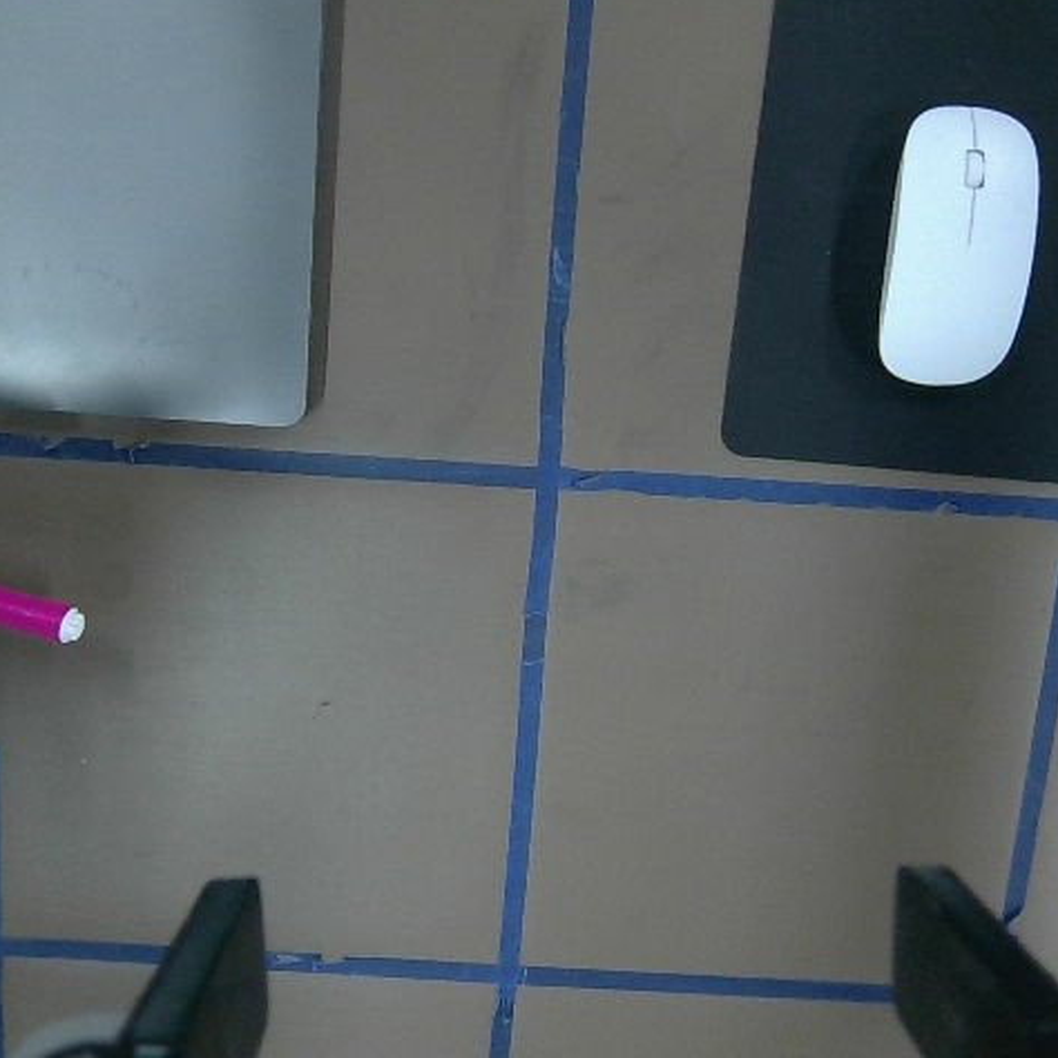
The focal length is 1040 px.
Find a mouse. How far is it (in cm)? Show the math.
Position in the image: (958, 246)
Edge pixels: (943, 387), (979, 108)
Size in the image = sqrt((979 - 943)^2 + (387 - 108)^2) = 281 px
Physical size ≈ 11.3 cm
Depth = focal length * physical size / size in the image = 1040 * 11.3 / 281 = 41.8 cm
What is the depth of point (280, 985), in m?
0.498
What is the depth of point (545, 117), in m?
0.432
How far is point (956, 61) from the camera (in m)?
0.430
